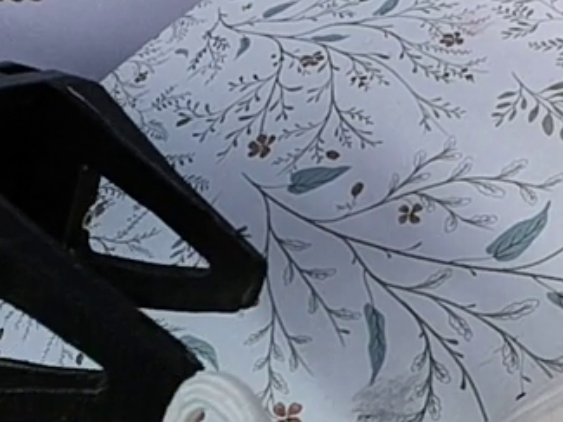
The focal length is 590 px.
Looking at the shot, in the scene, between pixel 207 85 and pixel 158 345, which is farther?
pixel 207 85

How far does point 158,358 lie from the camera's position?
3.81 inches

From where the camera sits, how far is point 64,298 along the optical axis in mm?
94

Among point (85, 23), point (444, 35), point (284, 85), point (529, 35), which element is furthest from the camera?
point (85, 23)

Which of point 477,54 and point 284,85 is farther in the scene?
point 284,85

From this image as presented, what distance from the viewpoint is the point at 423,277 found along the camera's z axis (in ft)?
0.763

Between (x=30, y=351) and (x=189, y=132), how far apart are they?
16.9 cm

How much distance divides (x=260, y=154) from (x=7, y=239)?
0.793ft

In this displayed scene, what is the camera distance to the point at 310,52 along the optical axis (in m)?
0.375

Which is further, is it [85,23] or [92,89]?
[85,23]

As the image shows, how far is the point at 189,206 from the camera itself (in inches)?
5.87

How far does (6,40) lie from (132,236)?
30.1 cm

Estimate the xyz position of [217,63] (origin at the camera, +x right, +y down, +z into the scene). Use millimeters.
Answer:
(-46, -108, 420)

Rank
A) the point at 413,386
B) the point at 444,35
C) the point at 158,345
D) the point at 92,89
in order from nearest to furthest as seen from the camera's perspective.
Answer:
the point at 158,345 → the point at 92,89 → the point at 413,386 → the point at 444,35

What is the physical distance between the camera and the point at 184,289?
0.157 m

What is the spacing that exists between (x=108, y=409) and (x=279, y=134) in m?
0.248

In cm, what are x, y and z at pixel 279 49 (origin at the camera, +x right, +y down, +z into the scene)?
(-0.1, -11.1, 39.5)

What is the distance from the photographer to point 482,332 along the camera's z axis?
206 mm

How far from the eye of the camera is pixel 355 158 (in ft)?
0.963

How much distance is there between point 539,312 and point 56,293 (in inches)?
6.77

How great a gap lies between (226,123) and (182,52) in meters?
0.129

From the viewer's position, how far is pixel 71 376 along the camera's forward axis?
0.104 m

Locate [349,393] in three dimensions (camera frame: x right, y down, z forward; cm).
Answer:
(2.6, 6.8, 21.4)
